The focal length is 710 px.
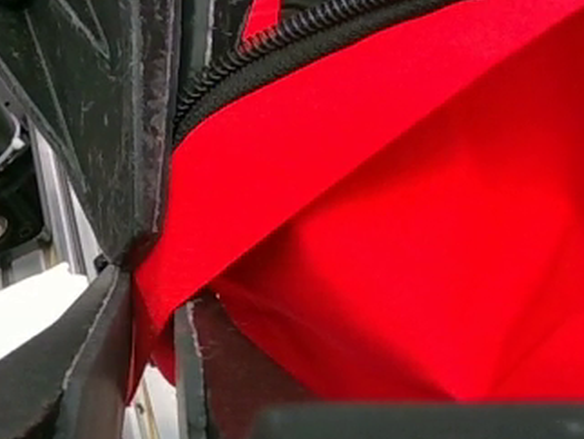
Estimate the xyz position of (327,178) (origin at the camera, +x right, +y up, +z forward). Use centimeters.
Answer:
(0.6, 0.7, 12.1)

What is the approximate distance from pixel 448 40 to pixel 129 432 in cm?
28.0

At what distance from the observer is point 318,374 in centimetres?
16.2

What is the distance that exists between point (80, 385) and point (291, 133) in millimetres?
59

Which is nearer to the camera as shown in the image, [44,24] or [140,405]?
[44,24]

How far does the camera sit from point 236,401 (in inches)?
3.14

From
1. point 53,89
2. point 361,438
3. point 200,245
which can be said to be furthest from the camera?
point 53,89

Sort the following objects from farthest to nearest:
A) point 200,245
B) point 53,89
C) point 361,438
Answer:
point 53,89, point 200,245, point 361,438

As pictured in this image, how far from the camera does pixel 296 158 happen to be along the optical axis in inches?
4.81

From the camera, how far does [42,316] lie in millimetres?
401

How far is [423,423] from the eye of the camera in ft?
0.118

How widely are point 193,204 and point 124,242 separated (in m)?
0.015

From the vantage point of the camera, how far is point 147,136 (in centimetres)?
12.2

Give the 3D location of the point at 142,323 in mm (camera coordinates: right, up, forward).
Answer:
(-27, -19, 127)

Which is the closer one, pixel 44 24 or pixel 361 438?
pixel 361 438

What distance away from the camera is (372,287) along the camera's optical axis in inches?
5.85

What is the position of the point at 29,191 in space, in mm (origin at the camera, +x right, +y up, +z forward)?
(-177, 19, 460)

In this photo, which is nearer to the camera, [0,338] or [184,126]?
[184,126]

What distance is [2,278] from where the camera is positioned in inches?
16.79

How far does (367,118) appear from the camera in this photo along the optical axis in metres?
0.123

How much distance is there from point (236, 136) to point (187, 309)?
0.032m

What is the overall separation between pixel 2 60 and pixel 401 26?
0.082 metres
